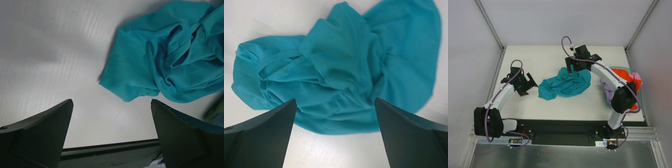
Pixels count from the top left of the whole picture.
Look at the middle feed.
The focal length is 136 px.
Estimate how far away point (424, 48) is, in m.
0.274
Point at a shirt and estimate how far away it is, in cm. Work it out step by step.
Position in the image: (339, 70)
Opposite edges: (233, 74), (436, 63)
Apparent span = √((436 - 233)² + (74 - 63)²) = 203 px
Actual span ≈ 45.5 cm
Distance = focal length · actual span / apparent span = 136 · 45.5 / 203 = 30.5 cm
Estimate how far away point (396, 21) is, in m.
0.269
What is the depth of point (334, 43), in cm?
29.1
